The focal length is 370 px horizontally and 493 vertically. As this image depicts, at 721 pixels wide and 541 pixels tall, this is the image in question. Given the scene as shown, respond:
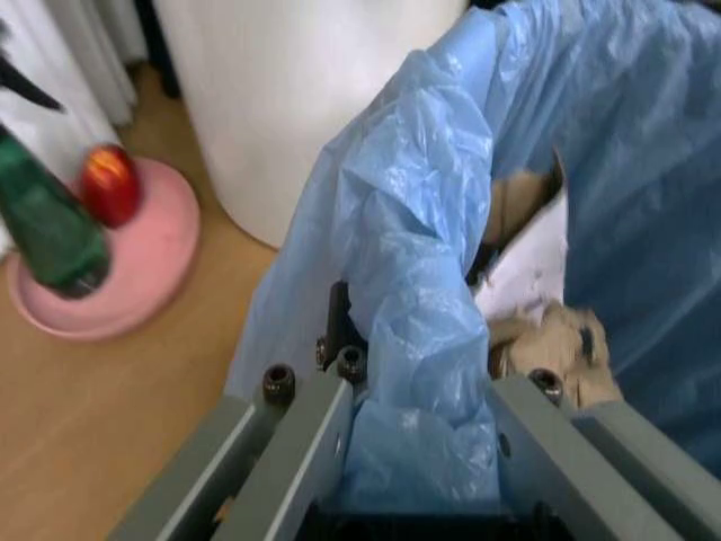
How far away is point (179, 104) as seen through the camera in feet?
2.033

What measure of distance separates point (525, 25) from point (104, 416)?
0.465 metres

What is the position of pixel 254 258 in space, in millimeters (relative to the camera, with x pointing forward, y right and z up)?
(495, -143, 13)

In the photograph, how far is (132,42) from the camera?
60.3cm

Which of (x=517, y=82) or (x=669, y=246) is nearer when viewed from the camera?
(x=517, y=82)

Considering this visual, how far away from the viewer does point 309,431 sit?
7.5cm

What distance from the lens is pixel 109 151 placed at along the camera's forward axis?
44.7cm

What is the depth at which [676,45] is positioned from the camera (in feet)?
0.550

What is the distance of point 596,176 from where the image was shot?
0.206 meters

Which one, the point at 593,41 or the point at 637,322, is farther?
the point at 637,322

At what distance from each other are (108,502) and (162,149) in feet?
1.246

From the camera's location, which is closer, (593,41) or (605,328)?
(593,41)

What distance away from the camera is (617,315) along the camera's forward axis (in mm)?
227

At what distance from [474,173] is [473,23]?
0.058 metres

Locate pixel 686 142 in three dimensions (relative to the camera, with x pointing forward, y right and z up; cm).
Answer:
(18.0, 16.1, 4.8)

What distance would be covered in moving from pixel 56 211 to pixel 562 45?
0.473 meters

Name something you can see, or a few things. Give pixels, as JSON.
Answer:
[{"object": "light-blue plastic bag", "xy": [417, 339]}]

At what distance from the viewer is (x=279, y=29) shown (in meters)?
0.300
